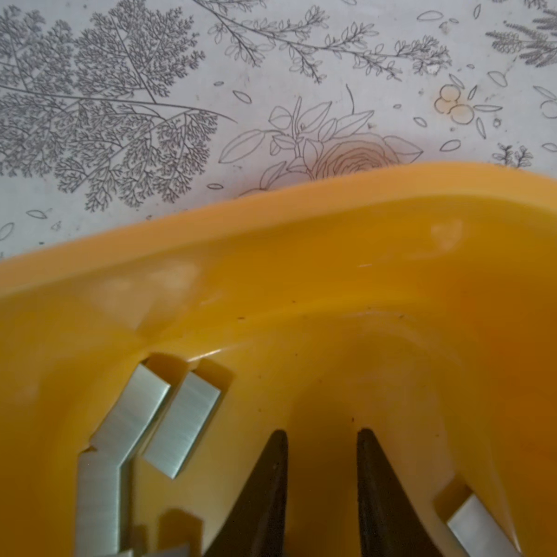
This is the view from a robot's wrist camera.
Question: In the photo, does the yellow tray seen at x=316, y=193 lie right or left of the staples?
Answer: right

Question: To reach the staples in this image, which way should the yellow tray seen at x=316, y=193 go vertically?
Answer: down

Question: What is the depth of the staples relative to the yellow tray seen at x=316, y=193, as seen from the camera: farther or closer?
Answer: farther

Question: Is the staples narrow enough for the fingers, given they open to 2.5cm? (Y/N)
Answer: Y

